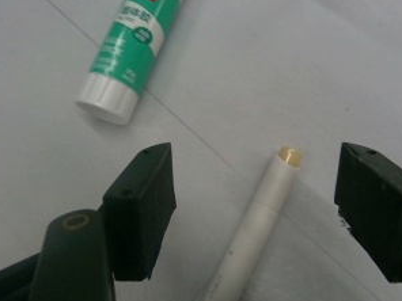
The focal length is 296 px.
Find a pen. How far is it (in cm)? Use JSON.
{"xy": [268, 209], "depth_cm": 12.4}
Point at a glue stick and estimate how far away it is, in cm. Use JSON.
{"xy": [135, 46], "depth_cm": 13.4}
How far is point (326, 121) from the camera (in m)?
0.145
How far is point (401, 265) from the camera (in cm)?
7.1
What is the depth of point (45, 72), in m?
0.159
